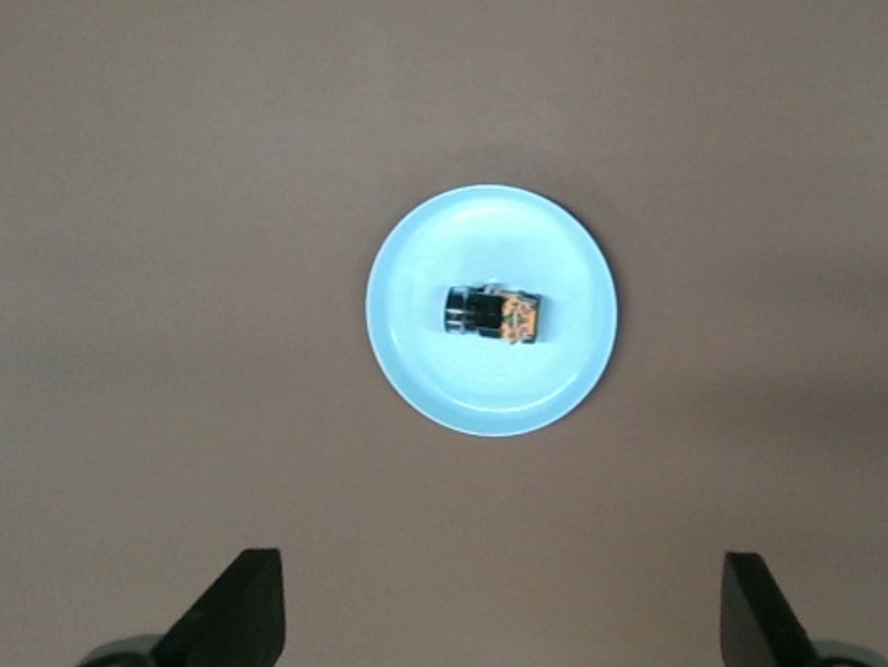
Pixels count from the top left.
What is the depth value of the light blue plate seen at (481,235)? That's 54.5 centimeters.
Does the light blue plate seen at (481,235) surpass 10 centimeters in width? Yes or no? yes
